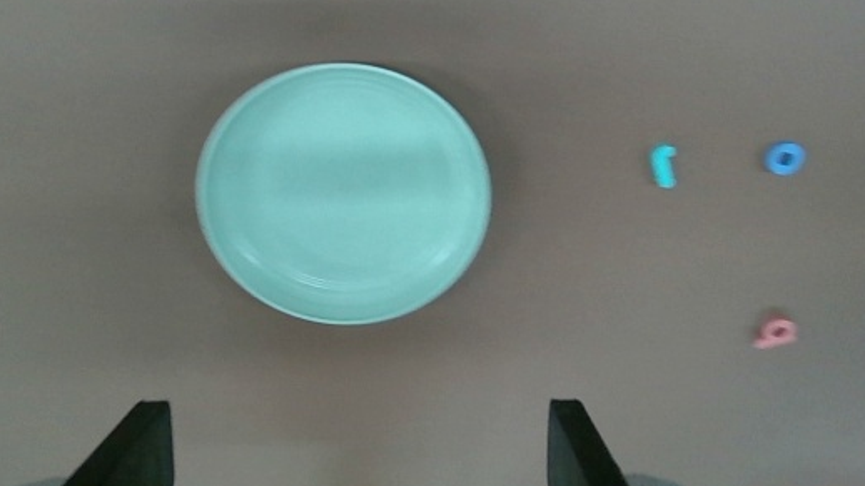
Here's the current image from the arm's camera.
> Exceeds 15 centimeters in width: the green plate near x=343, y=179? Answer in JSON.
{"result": true}
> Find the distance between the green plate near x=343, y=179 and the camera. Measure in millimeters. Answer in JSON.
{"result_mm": 464}
